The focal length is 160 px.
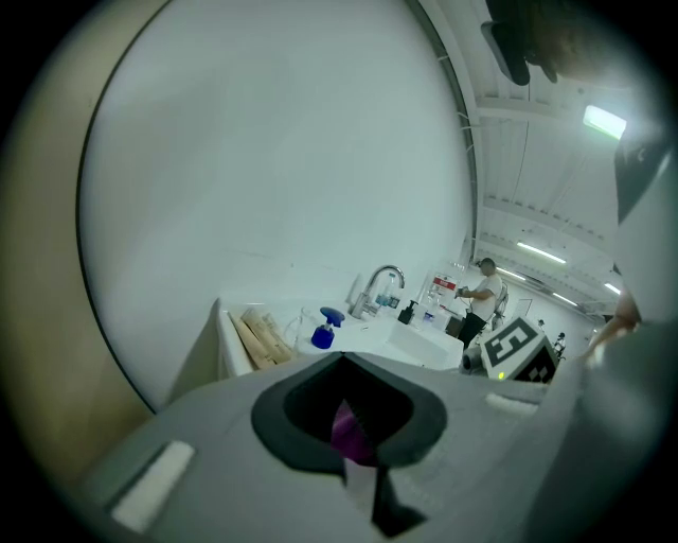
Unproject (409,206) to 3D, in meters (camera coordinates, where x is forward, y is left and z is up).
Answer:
(0.798, -0.378, 0.359)

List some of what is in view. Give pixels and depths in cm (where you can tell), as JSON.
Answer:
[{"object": "person", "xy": [487, 292]}, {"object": "soap dispenser", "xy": [323, 331], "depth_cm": 22.6}]

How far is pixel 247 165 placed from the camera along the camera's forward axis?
0.290 meters

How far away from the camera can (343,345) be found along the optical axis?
1.749 feet

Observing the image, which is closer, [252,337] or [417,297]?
[252,337]

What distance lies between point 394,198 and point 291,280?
0.582 metres

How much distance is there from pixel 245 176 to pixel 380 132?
1.751 feet

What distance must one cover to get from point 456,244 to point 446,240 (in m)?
0.742

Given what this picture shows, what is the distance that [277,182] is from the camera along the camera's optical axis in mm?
350

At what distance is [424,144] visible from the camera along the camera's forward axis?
28.35 inches

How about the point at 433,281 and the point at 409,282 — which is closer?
the point at 409,282

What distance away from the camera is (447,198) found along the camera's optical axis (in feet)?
4.005

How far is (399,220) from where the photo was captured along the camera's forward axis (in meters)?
0.772

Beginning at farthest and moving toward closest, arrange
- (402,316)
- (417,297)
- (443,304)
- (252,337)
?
(417,297) > (443,304) > (402,316) > (252,337)

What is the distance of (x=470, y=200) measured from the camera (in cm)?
219.0

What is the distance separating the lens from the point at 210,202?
0.878 feet

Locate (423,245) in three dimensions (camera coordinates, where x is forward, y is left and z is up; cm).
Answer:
(111.0, -62.1, 19.8)

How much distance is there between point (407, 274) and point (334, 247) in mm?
717
